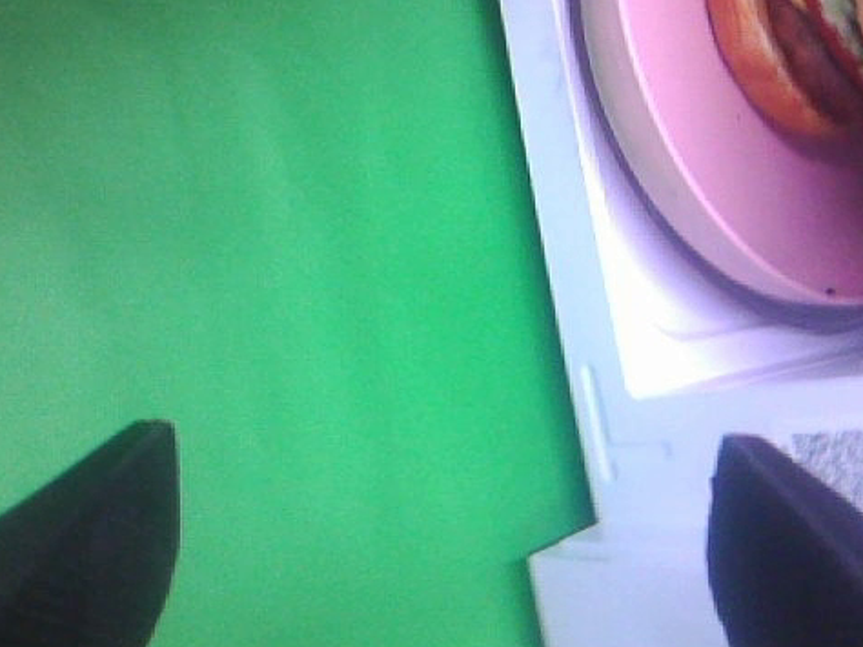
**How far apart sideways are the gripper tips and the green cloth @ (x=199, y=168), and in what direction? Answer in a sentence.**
In the left-right direction, the green cloth @ (x=199, y=168) is displaced from the claw by 7.5 cm to the left.

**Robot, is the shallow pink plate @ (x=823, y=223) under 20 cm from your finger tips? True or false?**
false

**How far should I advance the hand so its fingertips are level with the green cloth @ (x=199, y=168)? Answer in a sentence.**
For the fingertips to be even with the green cloth @ (x=199, y=168), the arm must advance 17.0 cm.

